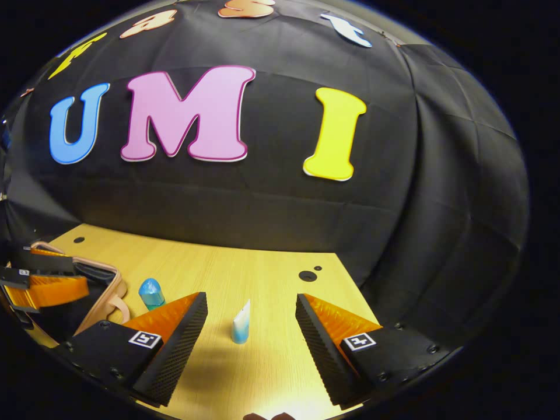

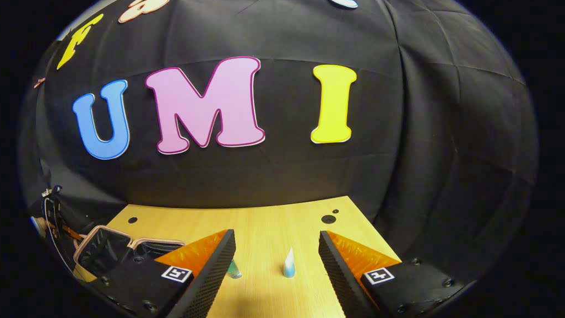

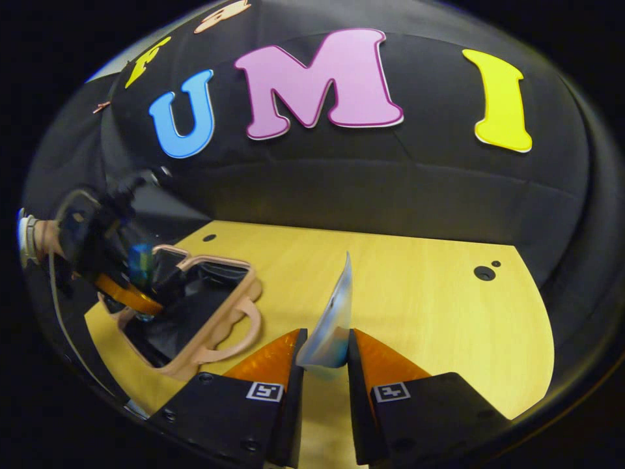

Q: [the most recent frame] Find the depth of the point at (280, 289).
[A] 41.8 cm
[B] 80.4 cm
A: A
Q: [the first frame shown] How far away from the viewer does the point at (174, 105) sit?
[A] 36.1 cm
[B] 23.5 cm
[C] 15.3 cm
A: A
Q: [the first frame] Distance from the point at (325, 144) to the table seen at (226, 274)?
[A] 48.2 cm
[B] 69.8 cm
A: A
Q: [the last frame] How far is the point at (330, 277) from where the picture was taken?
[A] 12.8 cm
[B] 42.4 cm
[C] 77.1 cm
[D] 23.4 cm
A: B
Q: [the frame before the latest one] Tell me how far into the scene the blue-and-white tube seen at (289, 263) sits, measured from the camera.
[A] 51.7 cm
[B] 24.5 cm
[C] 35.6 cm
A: C
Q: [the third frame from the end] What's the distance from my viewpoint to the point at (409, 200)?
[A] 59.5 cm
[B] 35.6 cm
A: A
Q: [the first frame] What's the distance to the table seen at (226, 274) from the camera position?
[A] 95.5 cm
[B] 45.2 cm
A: B
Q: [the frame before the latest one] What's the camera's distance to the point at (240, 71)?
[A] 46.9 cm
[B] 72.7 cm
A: A
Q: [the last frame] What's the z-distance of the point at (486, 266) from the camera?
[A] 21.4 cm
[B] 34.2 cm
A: B
